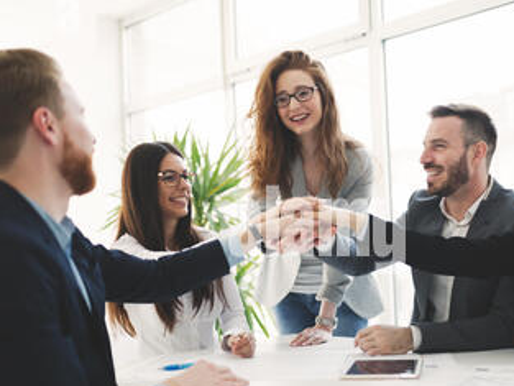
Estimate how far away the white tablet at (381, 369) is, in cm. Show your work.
Edges: (345, 368), (421, 367)
True size ≈ 18.0 cm
Size in the image = √((421 - 345)² + (368 - 367)²) = 76 px
Focal length ≈ 570 px
Depth = focal length · true size / size in the image = 570 · 18.0 / 76 = 135.0 cm
